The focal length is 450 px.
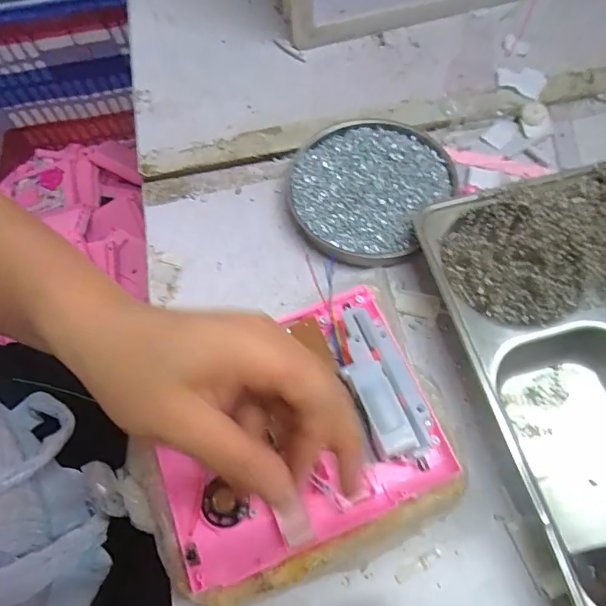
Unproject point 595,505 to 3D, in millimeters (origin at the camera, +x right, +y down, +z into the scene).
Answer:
(185, 128, 288)

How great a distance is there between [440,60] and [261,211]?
9.76 inches

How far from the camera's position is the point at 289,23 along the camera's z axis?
19.00 inches

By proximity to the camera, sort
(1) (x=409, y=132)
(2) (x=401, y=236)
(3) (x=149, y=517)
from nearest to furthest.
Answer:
(3) (x=149, y=517)
(2) (x=401, y=236)
(1) (x=409, y=132)

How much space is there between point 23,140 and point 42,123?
0.285 feet

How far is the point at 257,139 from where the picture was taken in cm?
41.7

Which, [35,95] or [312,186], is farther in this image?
[35,95]

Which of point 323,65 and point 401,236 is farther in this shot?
point 323,65

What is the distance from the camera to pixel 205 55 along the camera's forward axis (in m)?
0.478

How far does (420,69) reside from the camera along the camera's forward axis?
45.7 cm

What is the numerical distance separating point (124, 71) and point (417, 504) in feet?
3.779

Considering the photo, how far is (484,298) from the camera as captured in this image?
0.314 m

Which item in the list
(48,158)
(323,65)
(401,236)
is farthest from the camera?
(48,158)

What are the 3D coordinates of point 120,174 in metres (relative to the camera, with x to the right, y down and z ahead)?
(-0.426, -0.299, 1.059)

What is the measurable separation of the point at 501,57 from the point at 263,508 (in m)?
0.467

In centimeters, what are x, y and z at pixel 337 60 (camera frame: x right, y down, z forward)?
(3.5, -24.6, 46.1)

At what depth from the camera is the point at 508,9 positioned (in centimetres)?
47.5

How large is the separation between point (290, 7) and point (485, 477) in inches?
18.25

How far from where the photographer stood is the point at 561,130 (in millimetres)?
413

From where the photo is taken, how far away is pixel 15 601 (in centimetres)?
21.6

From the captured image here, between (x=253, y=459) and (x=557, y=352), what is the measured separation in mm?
232

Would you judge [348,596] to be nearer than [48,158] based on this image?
Yes

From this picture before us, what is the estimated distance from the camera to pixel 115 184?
3.505 feet
